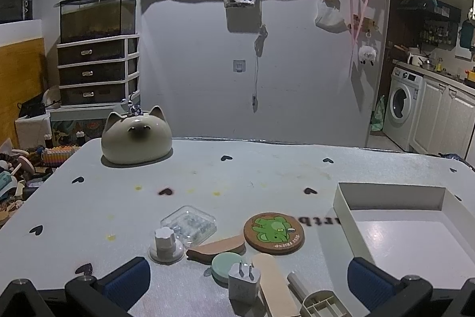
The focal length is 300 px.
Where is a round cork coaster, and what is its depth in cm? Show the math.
Pixel: (272, 233)
Edges: (243, 233), (304, 233)
Size in pixels = 304 - 243 = 61 px
Actual size ≈ 9.7 cm
Distance = focal length * actual size / size in pixels = 300 * 9.7 / 61 = 47.7 cm
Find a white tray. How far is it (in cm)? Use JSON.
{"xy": [408, 229], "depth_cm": 49.7}
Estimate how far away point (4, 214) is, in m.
0.709
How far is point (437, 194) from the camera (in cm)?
55.2
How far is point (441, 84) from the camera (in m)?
2.107
